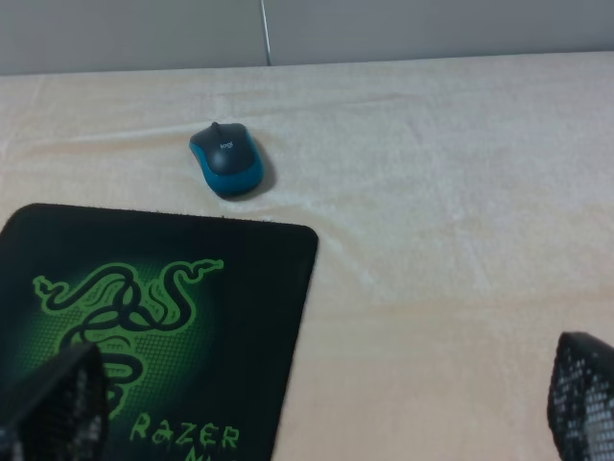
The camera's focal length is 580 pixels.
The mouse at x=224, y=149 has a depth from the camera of 511 mm.
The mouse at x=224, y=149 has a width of 54 mm.
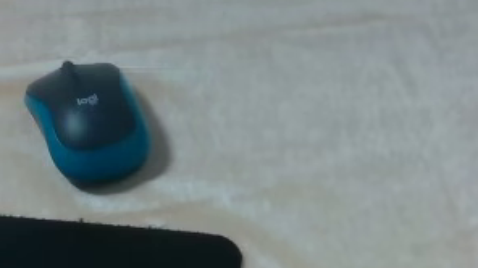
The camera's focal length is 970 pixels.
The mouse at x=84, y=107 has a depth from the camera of 511 mm.
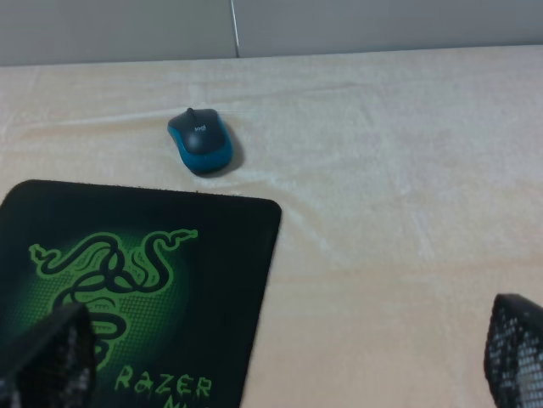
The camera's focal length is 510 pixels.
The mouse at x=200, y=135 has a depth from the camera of 509 mm.
